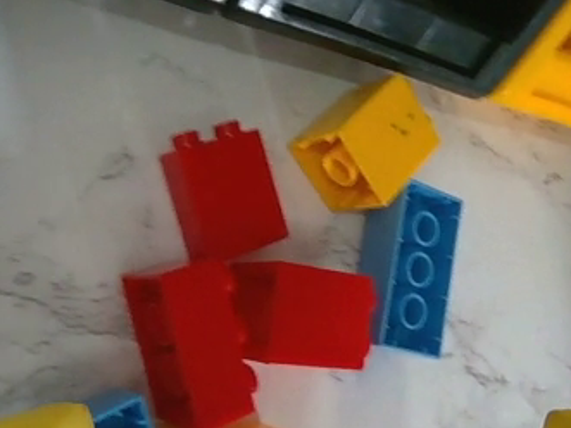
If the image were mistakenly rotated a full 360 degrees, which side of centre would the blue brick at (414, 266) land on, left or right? Right.
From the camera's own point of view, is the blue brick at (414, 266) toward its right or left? Right.
